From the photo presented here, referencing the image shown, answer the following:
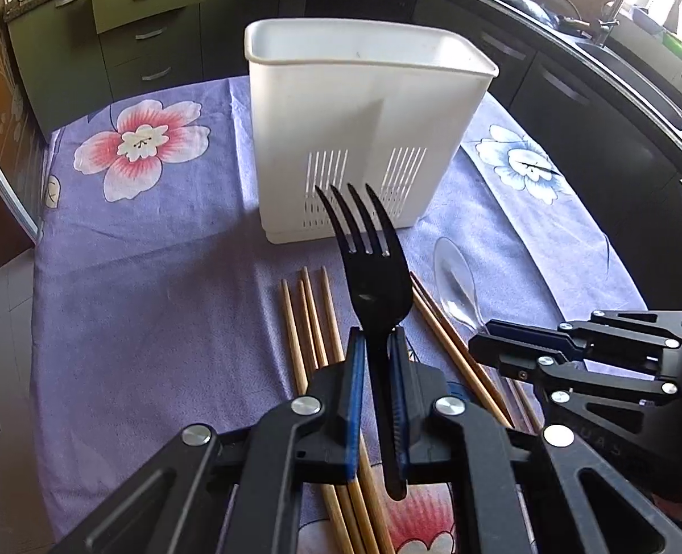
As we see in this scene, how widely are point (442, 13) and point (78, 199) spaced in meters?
0.915

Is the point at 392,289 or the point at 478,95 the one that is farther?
the point at 478,95

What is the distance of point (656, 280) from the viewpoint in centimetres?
54.7

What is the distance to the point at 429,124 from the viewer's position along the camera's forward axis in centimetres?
19.1

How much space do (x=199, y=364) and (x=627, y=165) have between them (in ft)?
2.602

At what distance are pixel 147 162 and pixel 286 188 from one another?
19.3 cm

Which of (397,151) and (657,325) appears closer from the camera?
(657,325)

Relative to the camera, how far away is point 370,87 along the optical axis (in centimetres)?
15.8

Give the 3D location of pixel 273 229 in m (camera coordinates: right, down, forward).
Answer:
(-0.050, -0.035, 0.255)

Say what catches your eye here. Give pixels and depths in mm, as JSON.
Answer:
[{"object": "black plastic fork", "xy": [373, 267], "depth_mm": 124}, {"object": "holder", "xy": [362, 125], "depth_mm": 182}, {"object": "purple floral tablecloth", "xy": [151, 278], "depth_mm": 245}]

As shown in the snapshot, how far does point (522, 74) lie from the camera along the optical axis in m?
0.624

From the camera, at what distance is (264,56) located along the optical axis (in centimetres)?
17.5

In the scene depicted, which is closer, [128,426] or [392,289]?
[392,289]

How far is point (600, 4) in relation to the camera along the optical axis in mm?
629

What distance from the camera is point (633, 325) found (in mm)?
138

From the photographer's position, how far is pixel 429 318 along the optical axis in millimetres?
253

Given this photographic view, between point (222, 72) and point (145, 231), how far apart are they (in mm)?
1624

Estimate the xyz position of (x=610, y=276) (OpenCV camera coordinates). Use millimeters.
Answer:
(294, 5, 303)
